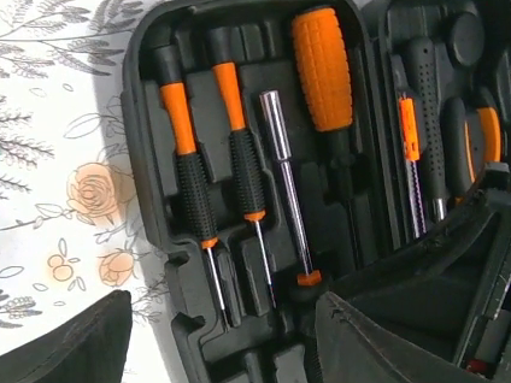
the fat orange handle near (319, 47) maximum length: 0.061 metres
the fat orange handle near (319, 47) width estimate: 0.027 metres
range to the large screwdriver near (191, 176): 0.219 metres
